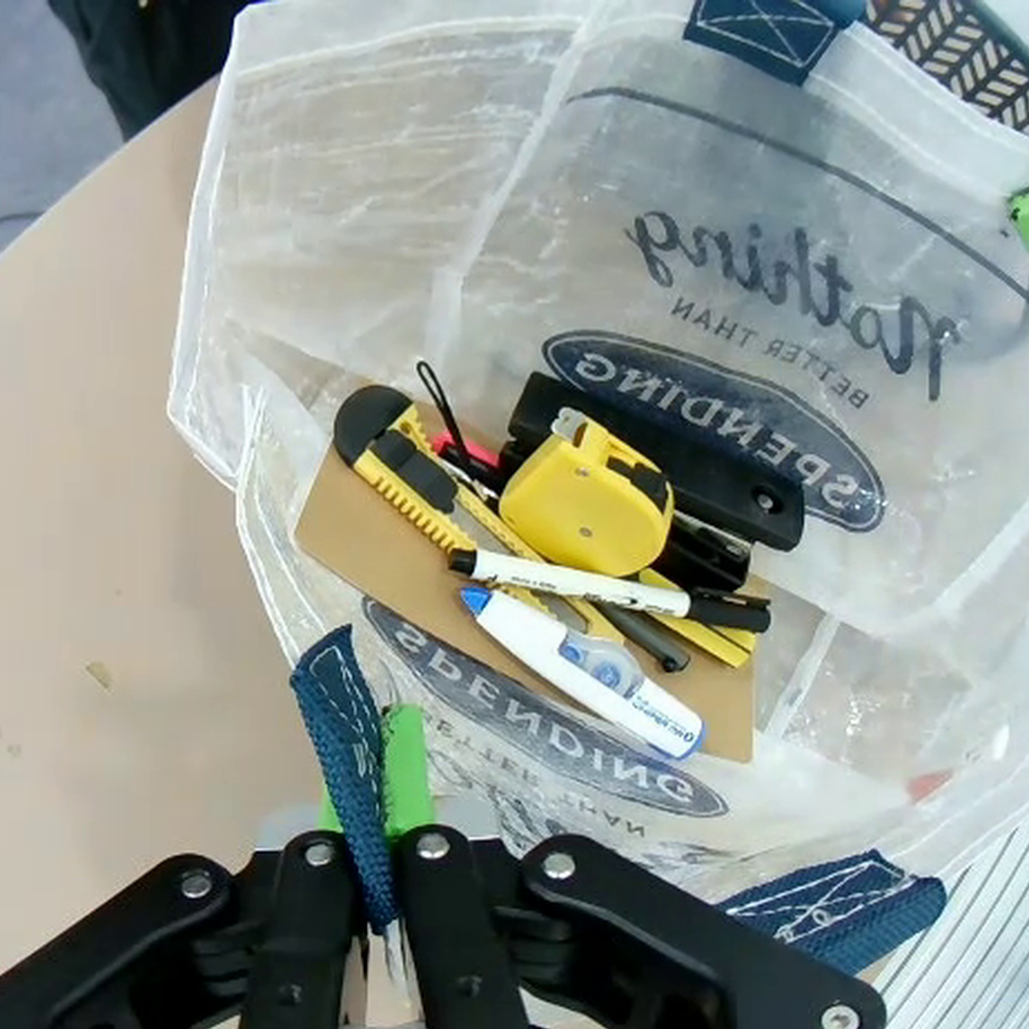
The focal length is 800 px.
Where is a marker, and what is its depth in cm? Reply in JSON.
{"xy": [591, 669], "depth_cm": 21.5}
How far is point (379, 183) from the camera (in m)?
0.181
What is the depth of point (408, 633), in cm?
20.0
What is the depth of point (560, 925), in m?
0.099
